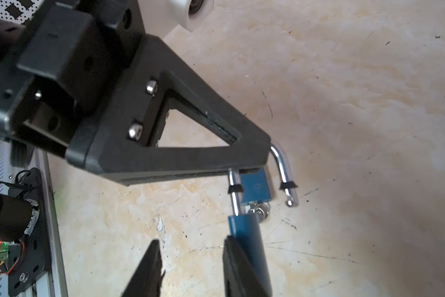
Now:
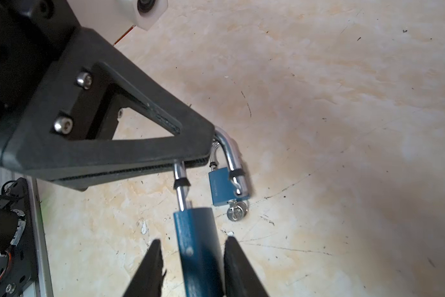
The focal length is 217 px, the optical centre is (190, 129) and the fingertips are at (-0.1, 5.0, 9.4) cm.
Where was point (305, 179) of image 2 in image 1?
[329, 184]
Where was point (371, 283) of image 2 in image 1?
[399, 295]
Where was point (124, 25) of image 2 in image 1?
[170, 27]
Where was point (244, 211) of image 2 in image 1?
[265, 213]
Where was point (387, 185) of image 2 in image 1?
[417, 195]
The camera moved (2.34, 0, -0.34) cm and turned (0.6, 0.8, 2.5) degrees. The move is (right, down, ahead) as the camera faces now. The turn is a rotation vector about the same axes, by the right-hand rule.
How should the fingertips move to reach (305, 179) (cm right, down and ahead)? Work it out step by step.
In image 1: (329, 184)
Lens distortion: small
Without the rotation = (329, 184) rotated by (-0.6, -0.8, -2.5) degrees = (327, 180)
Shift in x = 327 − 305 = 22 px
Pixels from centre = 327 − 190 = 137 px
Depth = (focal length × move right − pixels from centre × move ahead) / shift = (217 × 2.34 − 137 × (-0.34)) / 22 = (507.78 − (-46.58)) / 22 = 554.36 / 22 = 25.2 cm
Right of the camera ≈ 13.4 cm
Down from the camera ≈ 5.4 cm
Offset = (right, down, depth) − fingertips = (13.4, 5.4, 25.2) − (-0.1, 5.0, 9.4) = (13.5, 0.4, 15.8) cm
Would the fingertips close on that exact spot? no
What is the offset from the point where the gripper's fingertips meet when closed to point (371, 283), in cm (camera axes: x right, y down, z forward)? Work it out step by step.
In image 1: (399, 295)
Lens distortion: small
Without the rotation = (399, 295) rotated by (-0.6, -0.8, -2.5) degrees = (402, 287)
Shift in x = 402 − 371 = 31 px
Pixels from centre = 402 − 190 = 212 px
Depth = (focal length × move right − pixels from centre × move ahead) / shift = (217 × 2.34 − 212 × (-0.34)) / 31 = (507.78 − (-72.08)) / 31 = 579.86 / 31 = 18.7 cm
Right of the camera ≈ 15.7 cm
Down from the camera ≈ 12.5 cm
Offset = (right, down, depth) − fingertips = (15.7, 12.5, 18.7) − (-0.1, 5.0, 9.4) = (15.8, 7.5, 9.3) cm
Would the fingertips close on that exact spot? no
